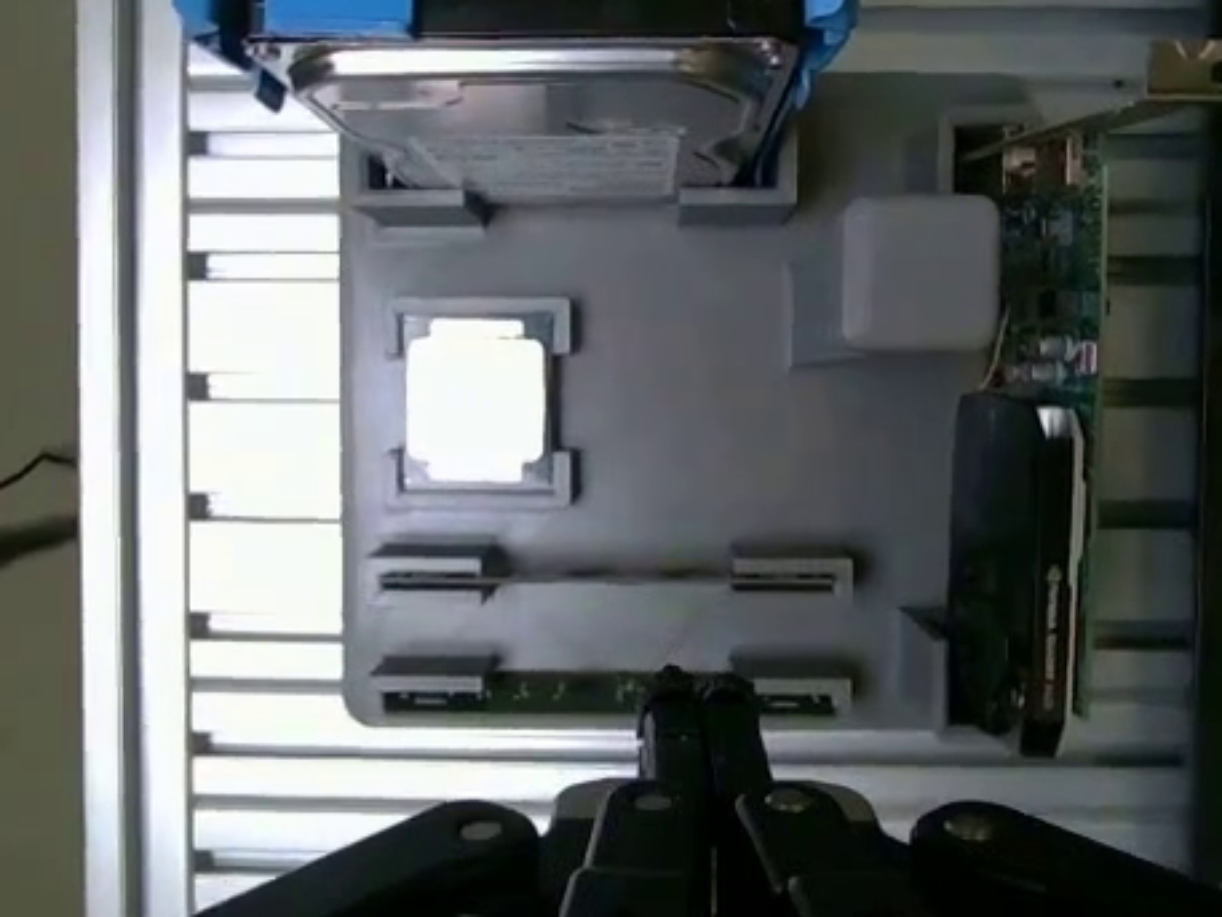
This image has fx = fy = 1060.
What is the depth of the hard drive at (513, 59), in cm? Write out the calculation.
Real span ≈ 11.3 cm
Endpoints: (225, 58), (827, 62)
Span in pixels = sqrt((827 - 225)^2 + (62 - 58)^2) = 602 px
Depth = focal length * real span / span in pixels = 1060 * 11.3 / 602 = 19.9 cm
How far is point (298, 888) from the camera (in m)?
0.091
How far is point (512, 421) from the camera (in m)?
0.320
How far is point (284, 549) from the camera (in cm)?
34.5
